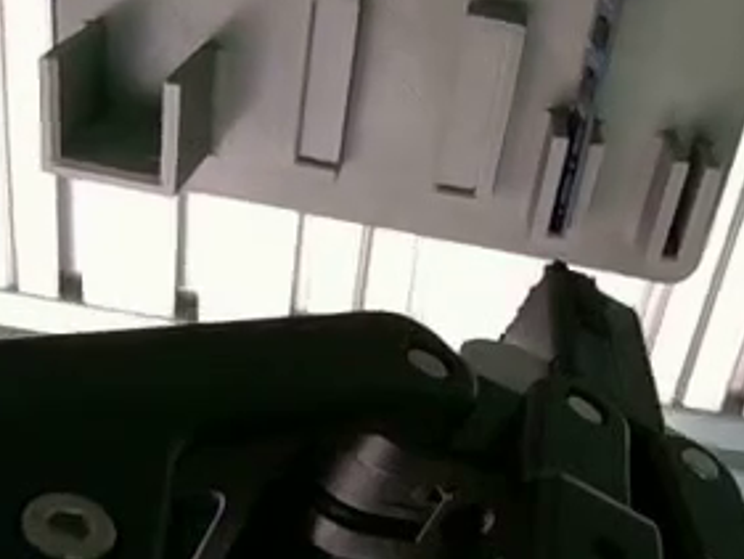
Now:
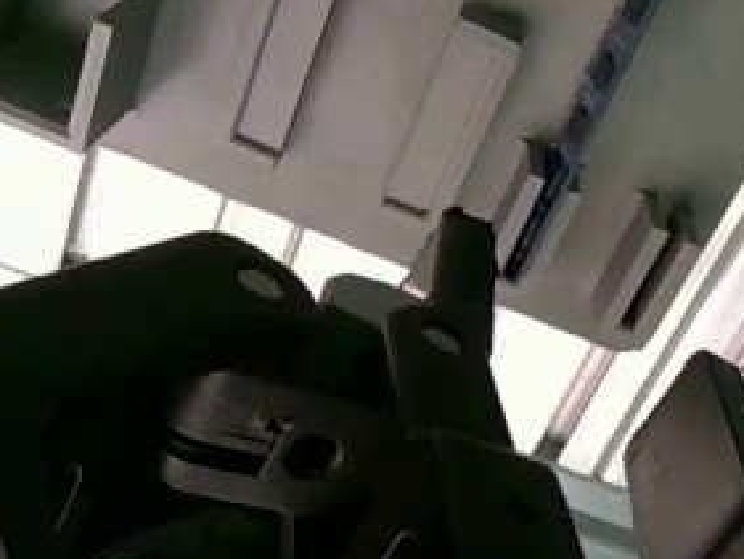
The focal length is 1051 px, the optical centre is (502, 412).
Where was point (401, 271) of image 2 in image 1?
[464, 249]
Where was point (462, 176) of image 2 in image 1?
[497, 152]
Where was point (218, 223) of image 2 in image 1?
[299, 239]
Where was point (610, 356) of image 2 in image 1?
[667, 288]
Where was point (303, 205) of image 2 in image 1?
[367, 207]
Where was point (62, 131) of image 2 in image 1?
[155, 181]
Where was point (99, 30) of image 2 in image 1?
[169, 91]
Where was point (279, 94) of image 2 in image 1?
[328, 114]
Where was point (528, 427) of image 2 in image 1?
hidden
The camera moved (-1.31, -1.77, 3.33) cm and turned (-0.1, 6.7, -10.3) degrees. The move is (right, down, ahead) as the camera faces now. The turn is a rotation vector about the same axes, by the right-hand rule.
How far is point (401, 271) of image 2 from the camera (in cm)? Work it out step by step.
In image 1: (464, 249)
Lens distortion: small
Without the rotation = (464, 249) rotated by (0.1, -6.7, 10.3) degrees = (371, 230)
Parallax in y = 230 - 271 = -41 px
Pixels from centre = 230 - 412 = -182 px
Depth = (focal length · move down - pixels from centre · move ahead) / parallax = (1051 · (-1.77) - (-182) · 3.33) / (-41) = (-1860.27 - (-606.06)) / (-41) = -1254.21 / (-41) = 30.6 cm
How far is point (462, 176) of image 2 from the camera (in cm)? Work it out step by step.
In image 1: (497, 152)
Lens distortion: small
Without the rotation = (497, 152) rotated by (0.1, -6.7, 10.3) degrees = (421, 141)
Parallax in x = 421 - 462 = -41 px
Pixels from centre = 421 - 502 = -81 px
Depth = (focal length · move right - pixels from centre · move ahead) / parallax = (1051 · (-1.31) - (-81) · 3.33) / (-41) = (-1376.81 - (-269.73)) / (-41) = -1107.08 / (-41) = 27.0 cm
